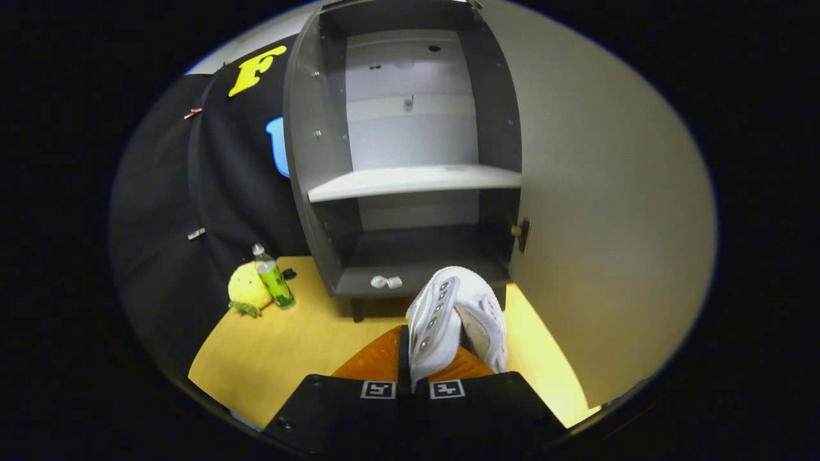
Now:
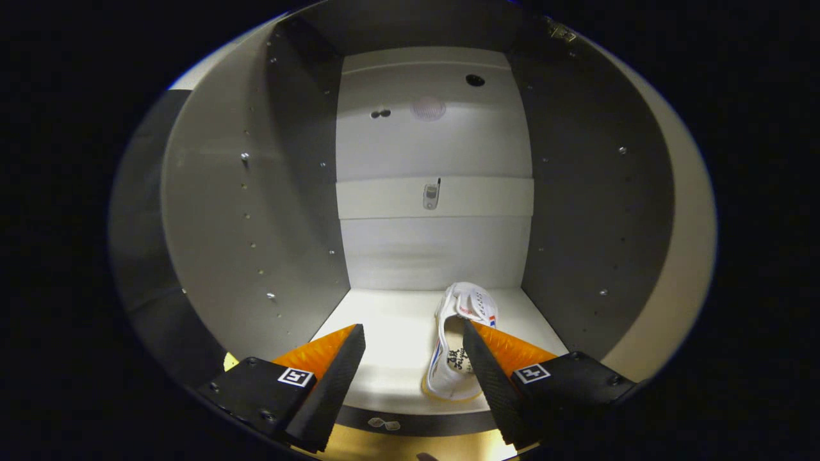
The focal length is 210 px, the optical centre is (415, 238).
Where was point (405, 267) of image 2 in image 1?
[393, 151]
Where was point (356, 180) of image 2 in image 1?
[359, 100]
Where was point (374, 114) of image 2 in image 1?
[371, 67]
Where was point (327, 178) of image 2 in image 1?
[341, 101]
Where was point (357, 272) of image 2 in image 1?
[359, 160]
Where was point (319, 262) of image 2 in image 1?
[339, 141]
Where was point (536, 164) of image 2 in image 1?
[473, 87]
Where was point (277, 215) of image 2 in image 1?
[324, 104]
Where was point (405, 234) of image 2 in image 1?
[392, 129]
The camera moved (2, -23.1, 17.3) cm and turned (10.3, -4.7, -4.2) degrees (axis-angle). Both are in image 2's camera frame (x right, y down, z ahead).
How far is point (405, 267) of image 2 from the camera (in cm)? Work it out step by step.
Match in image 1: (393, 151)
Lens distortion: too large to triangulate
Depth ≈ 38.2 cm
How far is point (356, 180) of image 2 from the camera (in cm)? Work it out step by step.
Match in image 1: (359, 100)
Lens distortion: too large to triangulate
Depth ≈ 33.9 cm
